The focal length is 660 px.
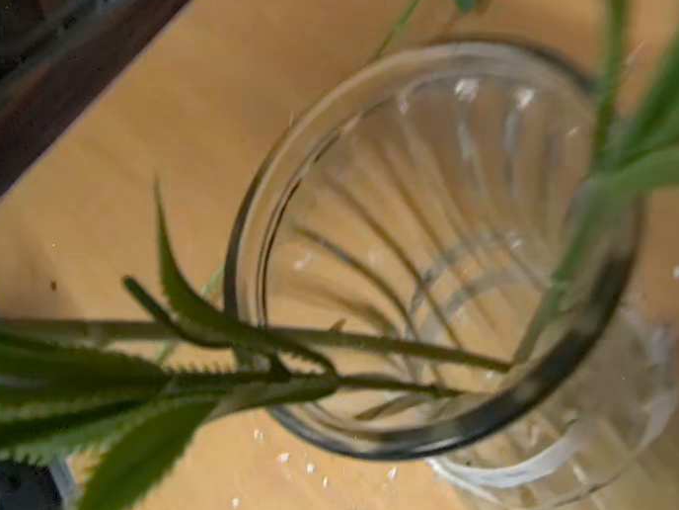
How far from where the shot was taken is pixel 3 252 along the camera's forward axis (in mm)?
613

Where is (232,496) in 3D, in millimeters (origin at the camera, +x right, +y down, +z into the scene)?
(-59, 126, 390)

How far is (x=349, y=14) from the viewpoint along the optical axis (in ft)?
1.786

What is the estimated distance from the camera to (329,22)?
0.551m

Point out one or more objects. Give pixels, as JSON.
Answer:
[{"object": "clear vase", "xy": [253, 227]}]

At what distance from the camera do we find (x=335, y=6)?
560 millimetres

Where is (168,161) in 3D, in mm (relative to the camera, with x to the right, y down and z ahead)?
(-141, -75, 563)

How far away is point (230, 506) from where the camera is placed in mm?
387

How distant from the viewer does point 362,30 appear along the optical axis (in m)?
0.527

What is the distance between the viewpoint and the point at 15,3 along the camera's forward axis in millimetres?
213

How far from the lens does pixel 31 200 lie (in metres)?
0.635
